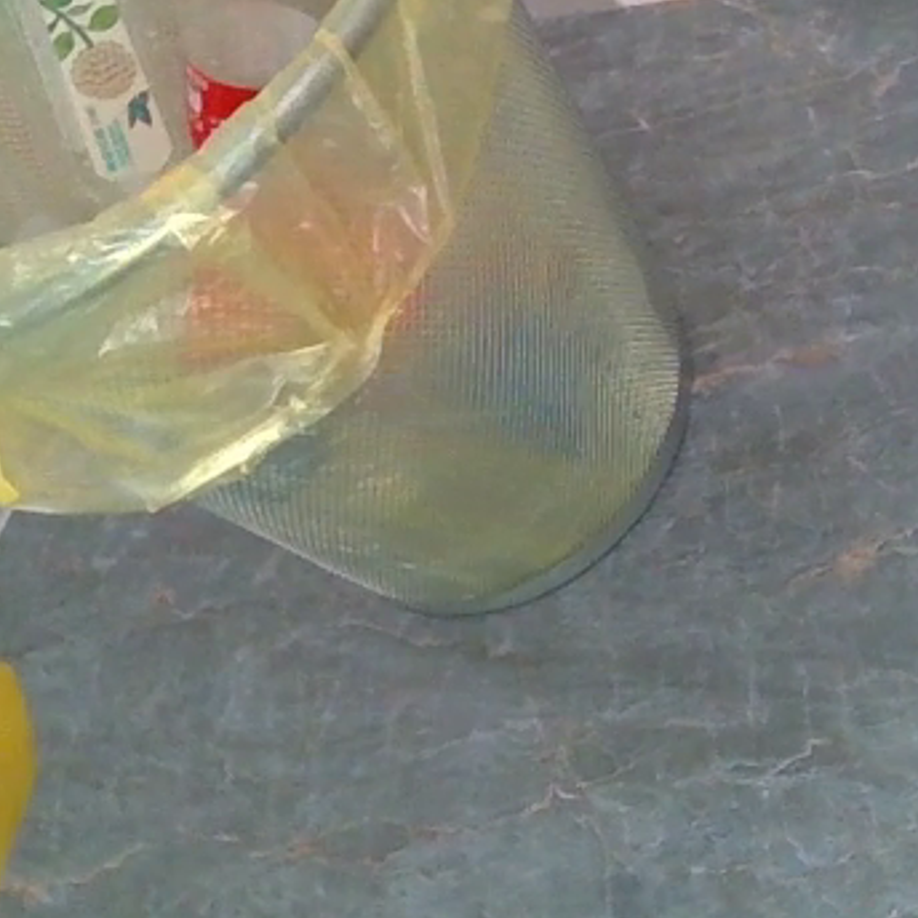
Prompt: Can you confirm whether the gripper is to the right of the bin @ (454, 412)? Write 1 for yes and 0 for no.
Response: 1

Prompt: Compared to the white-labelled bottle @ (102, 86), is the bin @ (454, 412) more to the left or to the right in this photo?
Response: right

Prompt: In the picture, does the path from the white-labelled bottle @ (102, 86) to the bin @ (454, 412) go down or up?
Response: down

